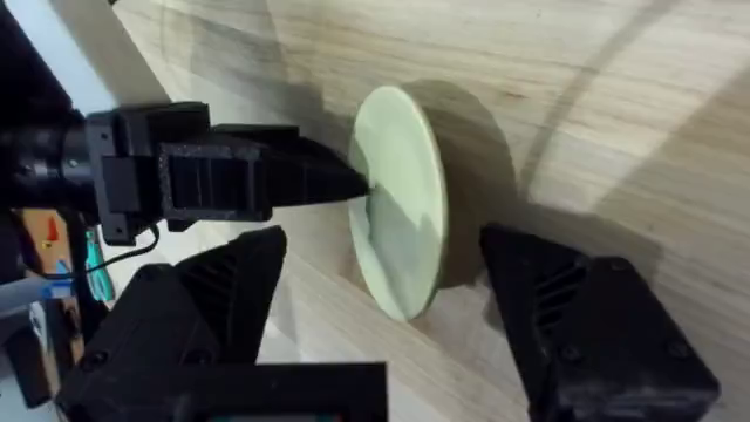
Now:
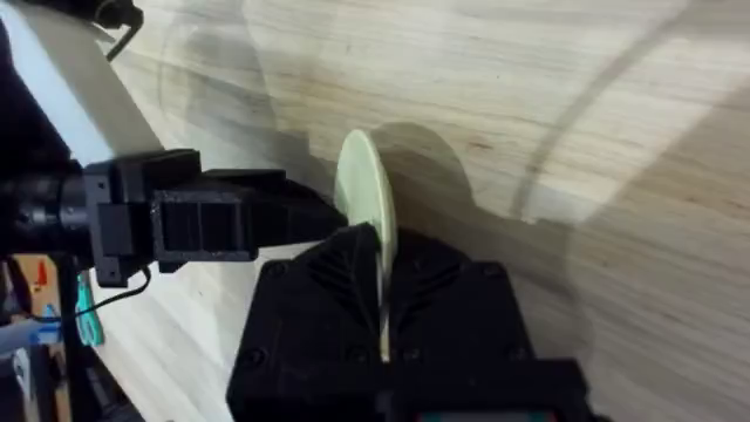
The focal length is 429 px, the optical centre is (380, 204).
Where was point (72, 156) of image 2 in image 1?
[73, 106]
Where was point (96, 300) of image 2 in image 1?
[106, 257]
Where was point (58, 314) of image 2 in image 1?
[69, 270]
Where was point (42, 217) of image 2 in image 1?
[44, 170]
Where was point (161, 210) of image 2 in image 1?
[168, 165]
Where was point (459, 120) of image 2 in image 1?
[491, 66]
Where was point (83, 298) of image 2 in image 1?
[93, 255]
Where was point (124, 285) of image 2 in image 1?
[132, 243]
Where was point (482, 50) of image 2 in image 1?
out of view
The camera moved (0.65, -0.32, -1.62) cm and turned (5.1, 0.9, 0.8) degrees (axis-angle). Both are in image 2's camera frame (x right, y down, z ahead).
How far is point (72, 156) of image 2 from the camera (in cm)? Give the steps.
Same point in image 1: (73, 106)
Lens distortion: small
With the camera's turn undone = (73, 106) rotated by (-5.1, -0.9, -0.8) degrees = (67, 149)
Shift in y = 149 - 156 = -7 px, too small to triangulate
Estimated depth ≈ 25.9 cm
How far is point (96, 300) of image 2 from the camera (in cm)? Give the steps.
Same point in image 1: (106, 257)
Lens distortion: small
With the camera's turn undone = (106, 257) rotated by (-5.1, -0.9, -0.8) degrees = (93, 301)
Shift in x = 93 - 96 = -3 px, too small to triangulate
Estimated depth ≈ 65.7 cm
